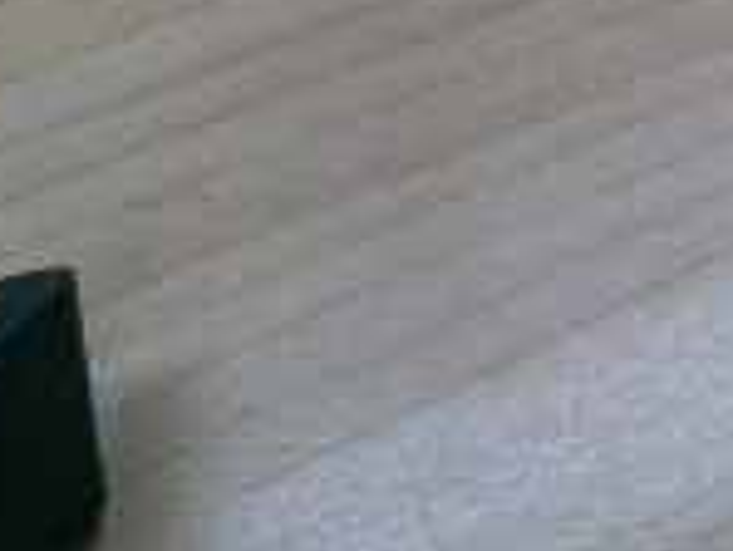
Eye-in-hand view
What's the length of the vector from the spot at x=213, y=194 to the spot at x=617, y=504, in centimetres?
5.5 cm
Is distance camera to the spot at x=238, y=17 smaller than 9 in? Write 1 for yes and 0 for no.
1
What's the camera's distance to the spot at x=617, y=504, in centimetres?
10.3 cm
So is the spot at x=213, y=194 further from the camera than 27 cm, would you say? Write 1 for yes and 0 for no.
0
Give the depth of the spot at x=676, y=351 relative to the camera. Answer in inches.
4.3 in
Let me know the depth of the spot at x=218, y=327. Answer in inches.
4.5 in
